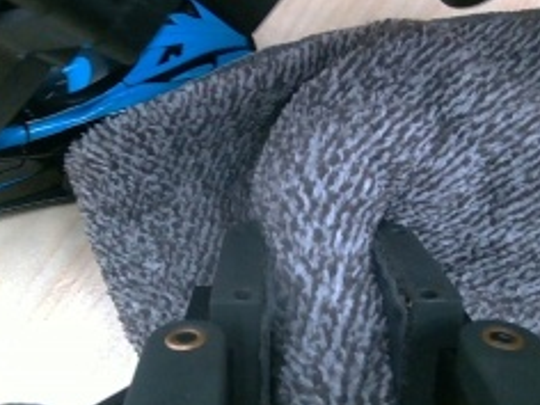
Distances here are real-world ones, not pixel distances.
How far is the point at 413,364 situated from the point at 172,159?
0.062 metres

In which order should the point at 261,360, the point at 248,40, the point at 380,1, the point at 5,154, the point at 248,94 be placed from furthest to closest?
1. the point at 380,1
2. the point at 248,40
3. the point at 5,154
4. the point at 248,94
5. the point at 261,360

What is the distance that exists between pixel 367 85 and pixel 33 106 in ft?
0.271

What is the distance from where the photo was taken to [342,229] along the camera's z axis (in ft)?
0.246

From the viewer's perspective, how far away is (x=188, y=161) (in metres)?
0.103

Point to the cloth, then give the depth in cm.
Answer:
(470, 170), 8.3 cm

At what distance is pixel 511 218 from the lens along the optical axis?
83 millimetres

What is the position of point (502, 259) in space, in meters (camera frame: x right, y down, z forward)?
(0.039, 0.010, 0.083)

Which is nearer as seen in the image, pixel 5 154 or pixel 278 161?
pixel 278 161

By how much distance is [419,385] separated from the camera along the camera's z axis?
2.66 inches

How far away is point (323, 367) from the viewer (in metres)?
0.066

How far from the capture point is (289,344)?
6.9cm

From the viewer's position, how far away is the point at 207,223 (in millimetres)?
101

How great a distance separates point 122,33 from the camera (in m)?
0.073

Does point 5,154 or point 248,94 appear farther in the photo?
point 5,154

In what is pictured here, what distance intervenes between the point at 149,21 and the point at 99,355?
8.1 centimetres

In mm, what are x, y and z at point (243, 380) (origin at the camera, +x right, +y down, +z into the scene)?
(-4, 25, 67)

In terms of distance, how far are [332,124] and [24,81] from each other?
61mm
